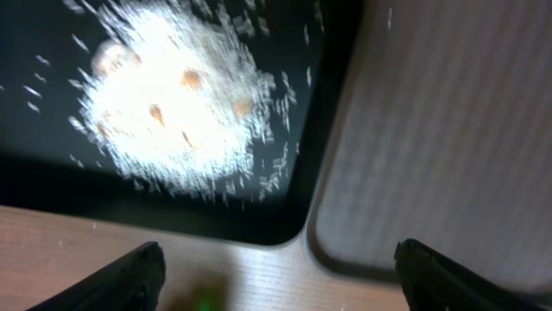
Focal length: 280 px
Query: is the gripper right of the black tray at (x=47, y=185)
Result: yes
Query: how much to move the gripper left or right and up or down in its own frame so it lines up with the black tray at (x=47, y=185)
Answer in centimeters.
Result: You'd move 16.9 cm to the left and 3.7 cm down.
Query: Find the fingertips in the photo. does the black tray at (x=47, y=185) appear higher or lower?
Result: In the photo, the black tray at (x=47, y=185) appears higher than the fingertips.
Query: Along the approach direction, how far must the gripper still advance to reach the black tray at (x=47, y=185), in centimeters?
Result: 10.2 cm in the pointing direction.
